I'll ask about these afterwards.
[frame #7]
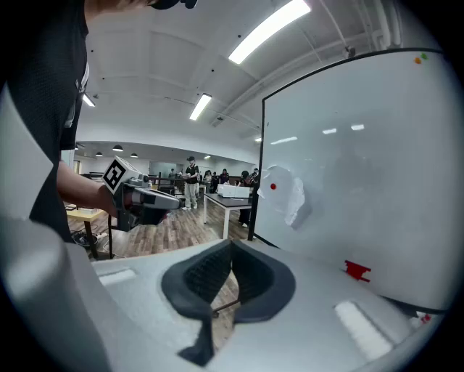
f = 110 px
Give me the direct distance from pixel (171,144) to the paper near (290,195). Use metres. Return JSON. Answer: {"value_m": 4.23}
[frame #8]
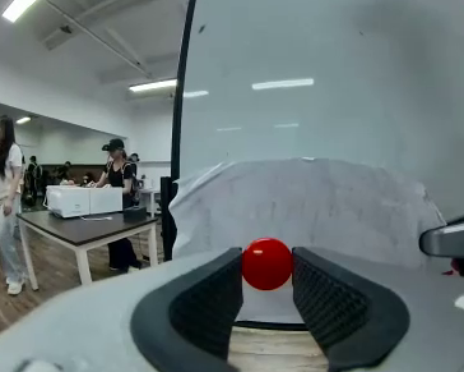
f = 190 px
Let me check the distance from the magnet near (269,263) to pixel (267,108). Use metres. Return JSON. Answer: {"value_m": 0.32}
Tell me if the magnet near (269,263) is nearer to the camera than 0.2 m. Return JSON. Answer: {"value": true}
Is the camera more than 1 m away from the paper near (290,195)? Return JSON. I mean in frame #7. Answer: {"value": false}
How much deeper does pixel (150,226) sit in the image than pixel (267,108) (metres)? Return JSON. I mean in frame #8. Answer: {"value_m": 1.45}
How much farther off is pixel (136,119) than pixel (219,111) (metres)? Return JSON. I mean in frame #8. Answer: {"value_m": 3.98}
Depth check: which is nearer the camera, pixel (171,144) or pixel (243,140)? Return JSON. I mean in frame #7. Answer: {"value": "pixel (171,144)"}
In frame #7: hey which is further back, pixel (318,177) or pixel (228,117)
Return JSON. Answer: {"value": "pixel (228,117)"}
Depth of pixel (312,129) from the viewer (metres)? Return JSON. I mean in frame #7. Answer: {"value_m": 0.38}
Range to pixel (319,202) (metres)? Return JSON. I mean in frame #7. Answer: {"value_m": 0.36}
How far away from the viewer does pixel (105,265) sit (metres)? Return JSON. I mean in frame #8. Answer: {"value_m": 2.43}
